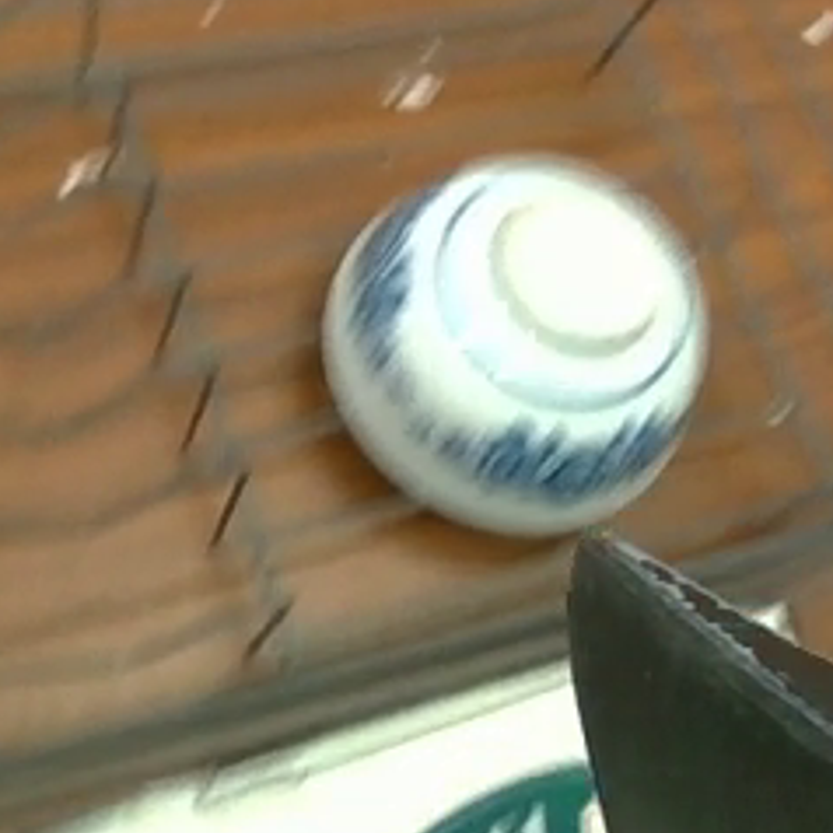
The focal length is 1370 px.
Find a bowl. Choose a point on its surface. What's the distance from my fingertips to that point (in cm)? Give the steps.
Where the fingertips would meet: at (167, 565), depth ≈ 14.8 cm
Bowl: at (512, 320), depth ≈ 38.1 cm
Ahead = object depth − fingertip depth = 38.1 − 14.8 = 23.3 cm
Right of the fingertips ≈ 8.3 cm
Down from the fingertips ≈ -3.0 cm
Straight-line distance = √(ahead² + right² + down²) = √(23.3² + 8.3² + (-3.0)²) = 24.9 cm
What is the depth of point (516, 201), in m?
0.397
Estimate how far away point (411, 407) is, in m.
0.394
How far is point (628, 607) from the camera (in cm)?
12.7
